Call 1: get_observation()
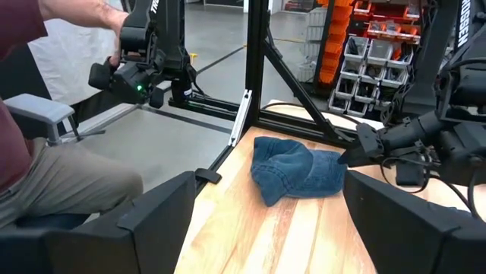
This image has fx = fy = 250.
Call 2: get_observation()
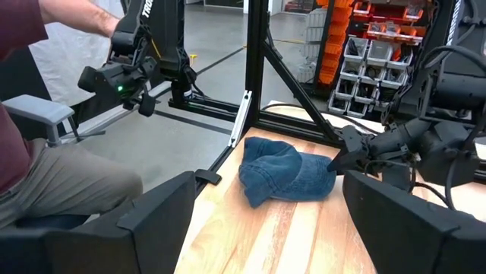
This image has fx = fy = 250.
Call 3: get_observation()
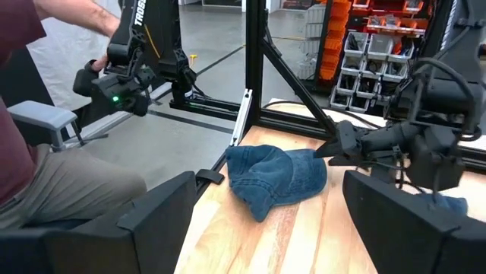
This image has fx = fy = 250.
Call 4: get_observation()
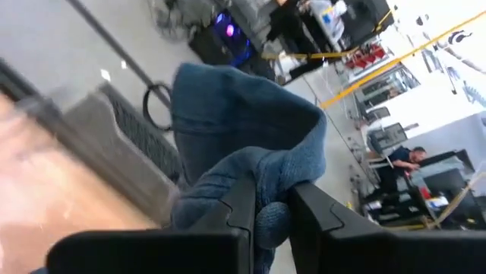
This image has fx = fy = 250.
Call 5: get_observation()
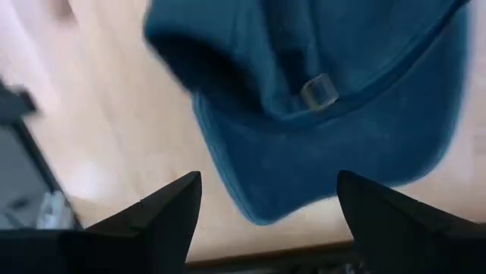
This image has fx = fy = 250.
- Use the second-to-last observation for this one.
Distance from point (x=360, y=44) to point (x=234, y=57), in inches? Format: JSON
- {"estimate_in": 44.2}
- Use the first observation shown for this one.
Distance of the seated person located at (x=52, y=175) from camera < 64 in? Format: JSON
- {"estimate": true}
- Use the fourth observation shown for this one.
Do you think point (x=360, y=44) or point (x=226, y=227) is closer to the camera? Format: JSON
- {"estimate": "point (x=226, y=227)"}
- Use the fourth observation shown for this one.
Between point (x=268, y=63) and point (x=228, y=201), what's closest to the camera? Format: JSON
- {"estimate": "point (x=228, y=201)"}
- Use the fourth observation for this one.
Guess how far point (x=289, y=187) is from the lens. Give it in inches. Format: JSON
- {"estimate_in": 3.5}
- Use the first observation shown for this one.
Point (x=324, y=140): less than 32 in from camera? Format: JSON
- {"estimate": true}
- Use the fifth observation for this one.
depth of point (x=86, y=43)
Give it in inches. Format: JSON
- {"estimate_in": 8.0}
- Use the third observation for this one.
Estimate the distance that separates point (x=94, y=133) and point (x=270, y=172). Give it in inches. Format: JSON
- {"estimate_in": 81.6}
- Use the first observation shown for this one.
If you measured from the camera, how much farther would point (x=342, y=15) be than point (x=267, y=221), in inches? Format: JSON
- {"estimate_in": 69.8}
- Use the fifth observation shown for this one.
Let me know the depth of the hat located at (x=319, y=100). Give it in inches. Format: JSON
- {"estimate_in": 7.1}
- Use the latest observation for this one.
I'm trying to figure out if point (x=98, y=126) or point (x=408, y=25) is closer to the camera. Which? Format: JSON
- {"estimate": "point (x=408, y=25)"}
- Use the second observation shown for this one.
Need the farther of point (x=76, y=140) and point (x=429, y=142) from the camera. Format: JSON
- {"estimate": "point (x=76, y=140)"}
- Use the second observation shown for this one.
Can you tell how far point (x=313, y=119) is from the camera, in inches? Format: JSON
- {"estimate_in": 24.0}
